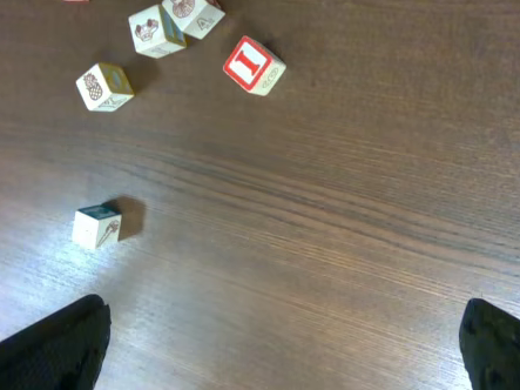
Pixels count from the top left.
Looking at the pineapple-print block at 105,89, how wide is it? No need to be exact. Tell me briefly. Answer: Around 41 millimetres, I'd say.
